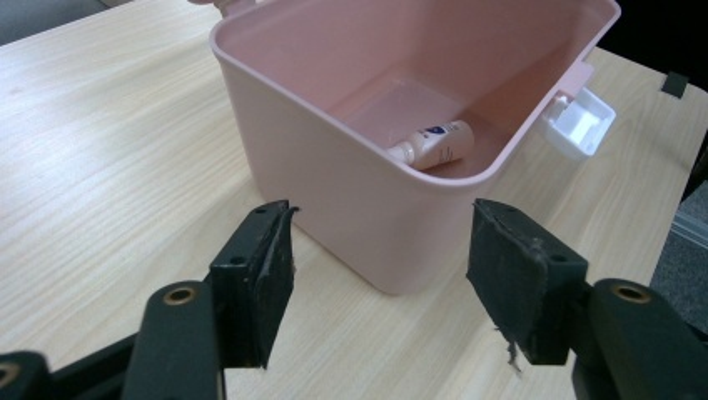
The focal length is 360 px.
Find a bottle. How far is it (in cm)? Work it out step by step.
Position in the image: (436, 145)
Opposite edges: (426, 128), (437, 163)
Apparent size = sqrt((437 - 426)**2 + (163 - 128)**2) = 37 px
Actual size ~ 2.9 cm
Distance from the camera = focal length * actual size / apparent size = 360 * 2.9 / 37 = 28.2 cm
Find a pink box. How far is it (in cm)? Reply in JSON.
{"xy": [349, 72], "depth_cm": 30.9}
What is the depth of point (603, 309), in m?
0.061
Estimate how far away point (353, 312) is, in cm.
23.3
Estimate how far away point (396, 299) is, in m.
0.241
